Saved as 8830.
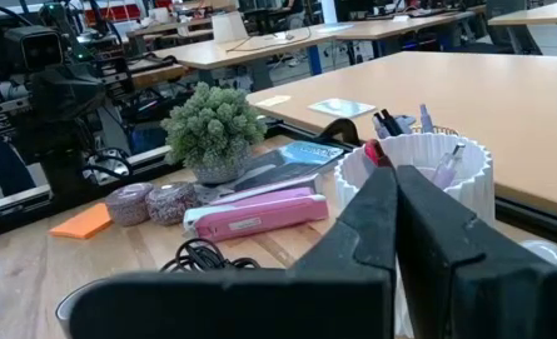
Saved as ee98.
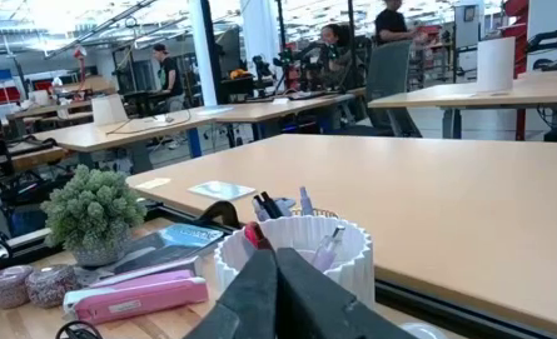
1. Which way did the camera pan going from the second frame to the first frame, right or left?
Left
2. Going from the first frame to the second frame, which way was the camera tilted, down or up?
Up
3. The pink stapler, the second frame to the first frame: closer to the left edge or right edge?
Right edge
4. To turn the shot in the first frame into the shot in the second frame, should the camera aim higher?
Yes
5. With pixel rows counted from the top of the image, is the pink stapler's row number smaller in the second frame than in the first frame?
No
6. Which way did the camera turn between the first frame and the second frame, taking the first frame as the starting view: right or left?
Right
